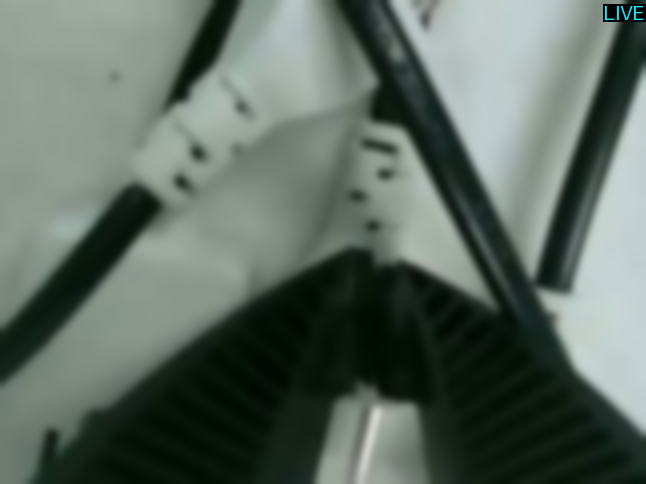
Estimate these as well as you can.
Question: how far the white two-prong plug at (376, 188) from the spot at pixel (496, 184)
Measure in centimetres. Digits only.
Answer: 1.7

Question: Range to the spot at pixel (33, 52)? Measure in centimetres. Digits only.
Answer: 12.8

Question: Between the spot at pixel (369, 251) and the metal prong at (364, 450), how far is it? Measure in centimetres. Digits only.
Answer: 3.1

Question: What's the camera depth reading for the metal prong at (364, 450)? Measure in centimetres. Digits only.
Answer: 13.7

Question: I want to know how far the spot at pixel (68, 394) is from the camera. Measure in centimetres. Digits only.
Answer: 12.7

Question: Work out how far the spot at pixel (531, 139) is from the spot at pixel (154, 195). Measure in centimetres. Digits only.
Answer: 5.2

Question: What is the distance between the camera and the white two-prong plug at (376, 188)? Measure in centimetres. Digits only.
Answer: 12.7

